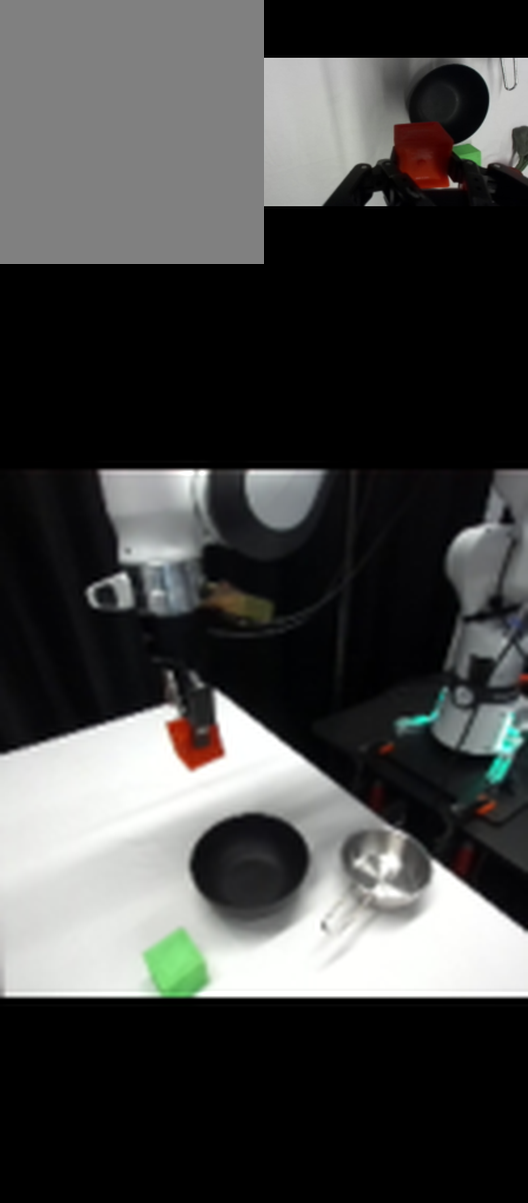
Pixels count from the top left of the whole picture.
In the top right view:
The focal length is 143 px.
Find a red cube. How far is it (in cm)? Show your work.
Position in the image: (422, 156)
Edges: (397, 155), (449, 155)
Apparent size = 449 - 397 = 52 px
Physical size ≈ 4.8 cm
Distance = focal length × physical size / apparent size = 143 × 4.8 / 52 = 13.2 cm
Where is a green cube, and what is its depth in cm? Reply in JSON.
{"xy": [467, 153], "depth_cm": 35.9}
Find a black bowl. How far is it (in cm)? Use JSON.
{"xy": [449, 100], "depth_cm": 35.8}
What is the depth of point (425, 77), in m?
0.288
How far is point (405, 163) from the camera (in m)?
0.131
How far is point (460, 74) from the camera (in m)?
0.310
